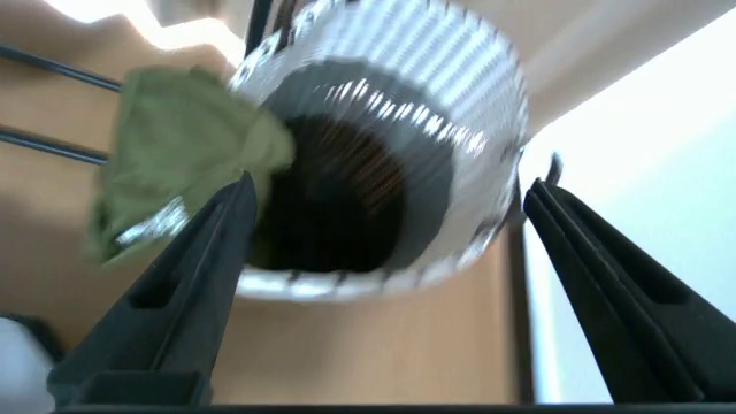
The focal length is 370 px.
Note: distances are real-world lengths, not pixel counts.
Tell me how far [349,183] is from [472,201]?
0.338m

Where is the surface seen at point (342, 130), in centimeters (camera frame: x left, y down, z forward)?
(5.4, -16.0, 76.8)

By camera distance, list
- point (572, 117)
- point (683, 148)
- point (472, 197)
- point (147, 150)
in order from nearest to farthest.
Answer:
point (147, 150)
point (472, 197)
point (683, 148)
point (572, 117)

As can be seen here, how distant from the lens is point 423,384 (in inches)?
32.01

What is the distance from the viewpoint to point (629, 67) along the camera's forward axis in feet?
2.673

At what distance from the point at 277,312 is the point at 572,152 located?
0.802m

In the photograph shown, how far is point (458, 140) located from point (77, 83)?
730 mm

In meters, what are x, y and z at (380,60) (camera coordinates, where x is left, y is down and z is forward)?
(-0.019, -0.250, 0.629)

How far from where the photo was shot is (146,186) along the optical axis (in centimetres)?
27.7

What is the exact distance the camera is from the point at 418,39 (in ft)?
1.946

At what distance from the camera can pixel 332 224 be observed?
79.2cm

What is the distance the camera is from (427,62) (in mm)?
638

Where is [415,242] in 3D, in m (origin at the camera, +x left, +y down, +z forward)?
(-0.079, 0.056, 0.630)

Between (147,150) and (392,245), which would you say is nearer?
(147,150)

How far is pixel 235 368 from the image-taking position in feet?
2.216

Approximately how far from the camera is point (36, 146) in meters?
0.650

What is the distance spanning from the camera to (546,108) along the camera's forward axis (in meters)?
0.968

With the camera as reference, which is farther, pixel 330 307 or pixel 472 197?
pixel 330 307

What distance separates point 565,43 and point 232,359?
2.970ft

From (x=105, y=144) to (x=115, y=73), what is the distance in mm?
157

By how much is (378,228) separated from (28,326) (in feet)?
1.814

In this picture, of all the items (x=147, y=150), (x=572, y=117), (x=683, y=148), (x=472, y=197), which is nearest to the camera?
(x=147, y=150)

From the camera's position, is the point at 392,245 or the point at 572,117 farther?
the point at 572,117
